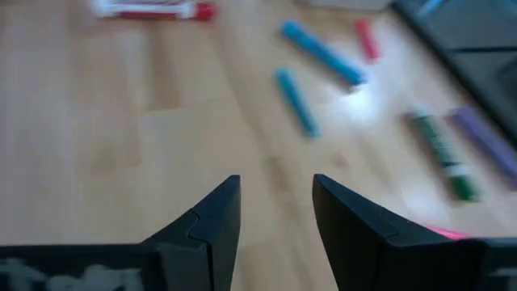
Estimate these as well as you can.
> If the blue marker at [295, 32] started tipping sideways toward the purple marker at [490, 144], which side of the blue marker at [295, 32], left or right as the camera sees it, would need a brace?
Right
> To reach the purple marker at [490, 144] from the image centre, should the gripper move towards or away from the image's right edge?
Towards
